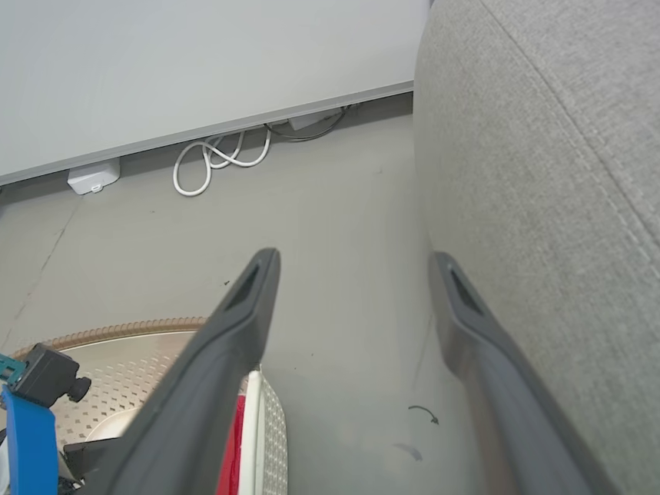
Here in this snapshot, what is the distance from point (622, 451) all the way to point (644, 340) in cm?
3.3

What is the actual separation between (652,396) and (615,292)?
32 millimetres

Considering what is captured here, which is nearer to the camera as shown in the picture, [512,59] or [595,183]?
[595,183]

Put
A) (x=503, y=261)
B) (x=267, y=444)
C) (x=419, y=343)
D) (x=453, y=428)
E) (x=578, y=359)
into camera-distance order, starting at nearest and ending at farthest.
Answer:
(x=578, y=359)
(x=503, y=261)
(x=267, y=444)
(x=453, y=428)
(x=419, y=343)

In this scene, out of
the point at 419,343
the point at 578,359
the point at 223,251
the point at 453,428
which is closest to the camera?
the point at 578,359

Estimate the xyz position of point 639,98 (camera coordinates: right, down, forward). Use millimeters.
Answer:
(116, -56, 128)

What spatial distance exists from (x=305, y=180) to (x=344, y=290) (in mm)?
245

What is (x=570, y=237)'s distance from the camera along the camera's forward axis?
0.132m

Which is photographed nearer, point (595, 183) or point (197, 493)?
point (197, 493)

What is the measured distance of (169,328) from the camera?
1.161ft

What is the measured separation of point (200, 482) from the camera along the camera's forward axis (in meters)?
0.064

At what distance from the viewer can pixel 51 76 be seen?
61.0cm

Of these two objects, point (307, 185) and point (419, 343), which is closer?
point (419, 343)

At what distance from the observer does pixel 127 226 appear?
70.0cm

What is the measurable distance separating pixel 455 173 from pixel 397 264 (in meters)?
0.294

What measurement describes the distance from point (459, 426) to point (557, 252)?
0.311 m

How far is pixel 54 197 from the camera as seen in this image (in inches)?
31.91

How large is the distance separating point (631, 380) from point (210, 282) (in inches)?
21.47

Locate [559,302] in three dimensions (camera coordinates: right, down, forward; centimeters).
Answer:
(8.5, 2.0, 13.3)

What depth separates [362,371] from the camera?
44.4 cm

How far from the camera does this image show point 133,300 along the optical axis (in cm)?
59.1

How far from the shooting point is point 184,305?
563 mm

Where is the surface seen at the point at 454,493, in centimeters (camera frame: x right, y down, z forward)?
(11.9, 23.6, 35.0)
